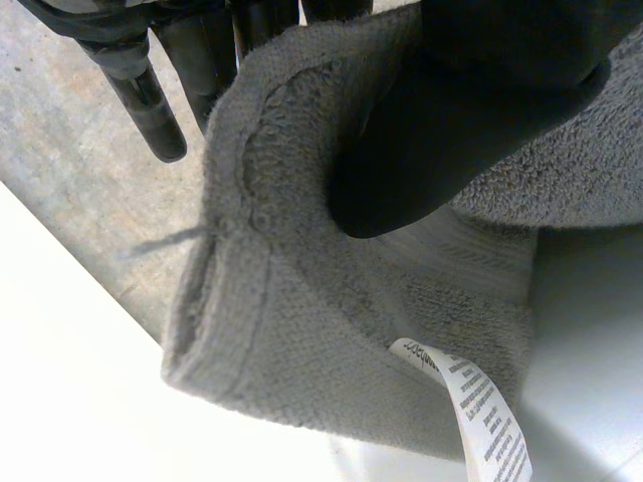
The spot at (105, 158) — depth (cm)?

Depth: 59.1 cm.

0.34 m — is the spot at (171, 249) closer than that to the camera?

No

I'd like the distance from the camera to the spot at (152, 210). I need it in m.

Roughly 0.614 m.

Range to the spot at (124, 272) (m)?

The camera is 0.624 m from the spot at (124, 272).

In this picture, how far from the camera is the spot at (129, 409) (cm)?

The depth is 56.9 cm.

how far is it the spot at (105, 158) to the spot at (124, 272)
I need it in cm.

Just about 17.9 cm.

